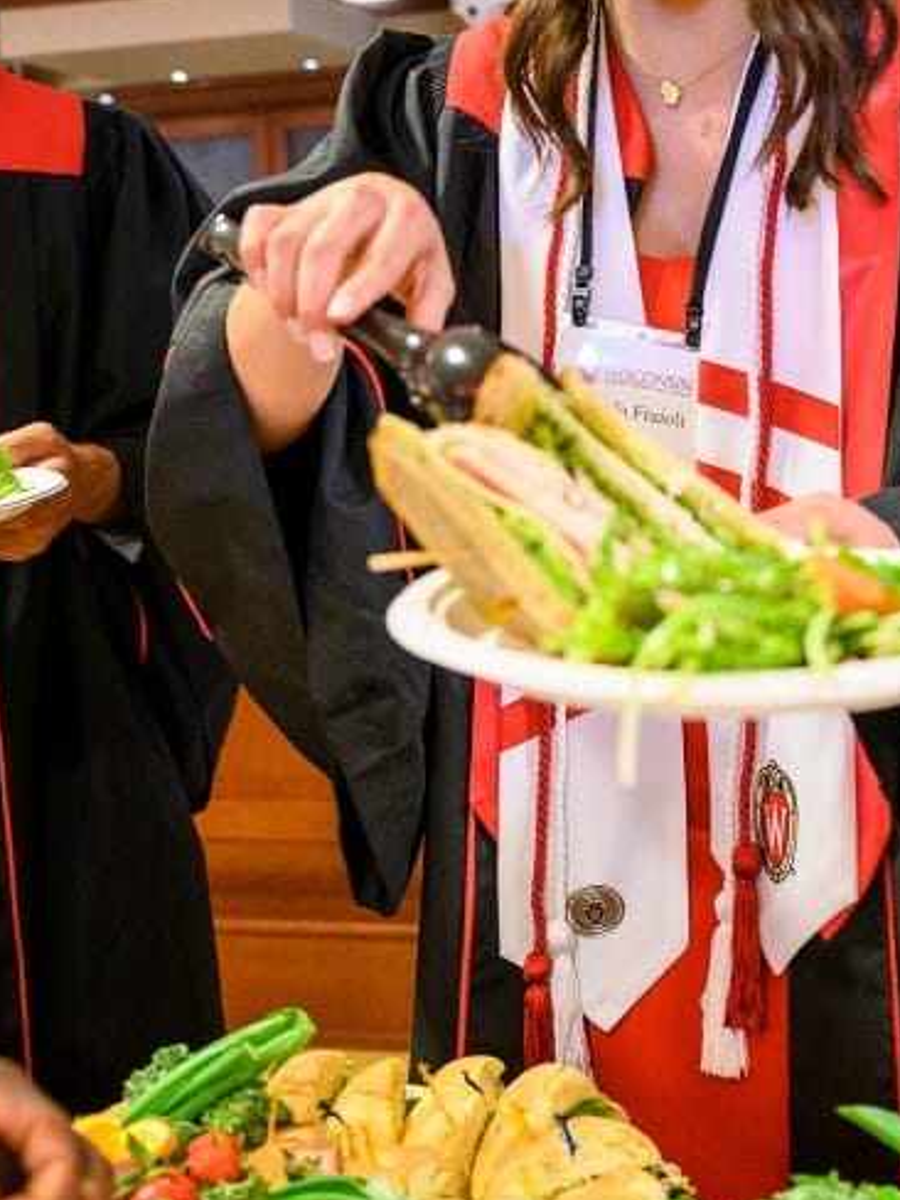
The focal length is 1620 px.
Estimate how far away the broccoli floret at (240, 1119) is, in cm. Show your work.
Edges: (200, 1117), (272, 1117)
Physical size ≈ 4.6 cm
Apparent size = 272 − 200 = 72 px
Distance from the camera = focal length × physical size ÷ apparent size = 1620 × 4.6 ÷ 72 = 103.5 cm
